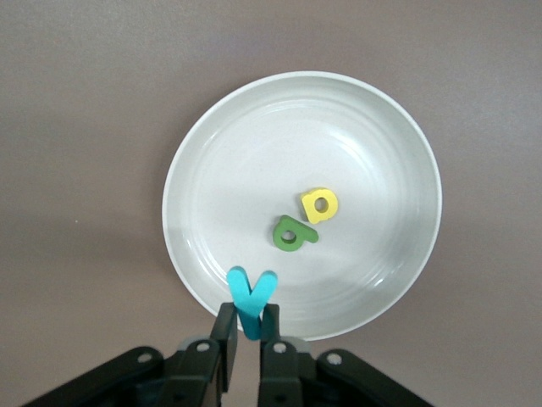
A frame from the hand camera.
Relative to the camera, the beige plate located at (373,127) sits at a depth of 9.1 in.
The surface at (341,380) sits 3.9 in from the camera.
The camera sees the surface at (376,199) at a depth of 9.9 in.
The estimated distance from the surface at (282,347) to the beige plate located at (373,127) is 6.6 in.
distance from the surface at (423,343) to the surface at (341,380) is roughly 9.4 in
